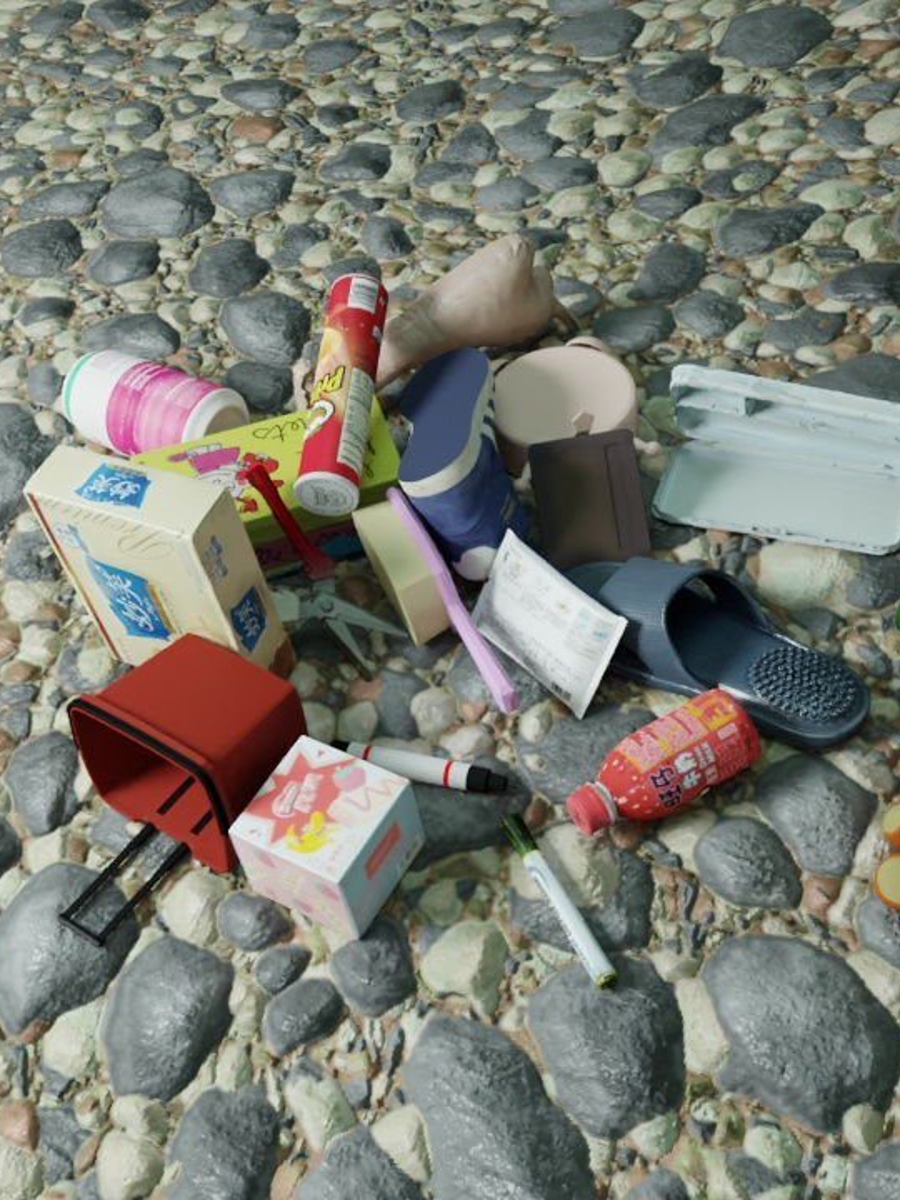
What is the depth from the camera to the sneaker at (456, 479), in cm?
127.3
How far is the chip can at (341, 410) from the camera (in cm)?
125.7
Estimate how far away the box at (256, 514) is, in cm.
129.8
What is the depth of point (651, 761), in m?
1.040
